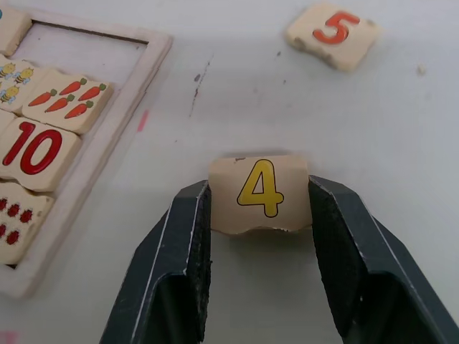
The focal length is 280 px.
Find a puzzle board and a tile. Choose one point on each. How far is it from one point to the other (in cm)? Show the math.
Puzzle board: at (62, 42), depth ≈ 14.6 cm
Tile: at (37, 150), depth ≈ 11.7 cm
Offset across the image ≈ 6.0 cm
Depth offset = 14.6 - 11.7 = 2.9 cm
Distance = sqrt(offset across the image^2 + depth offset^2) = sqrt(6.0^2 + 2.9^2) = 6.7 cm
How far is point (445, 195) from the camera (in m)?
0.096
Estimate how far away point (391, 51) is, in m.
0.121
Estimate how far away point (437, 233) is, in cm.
9.2
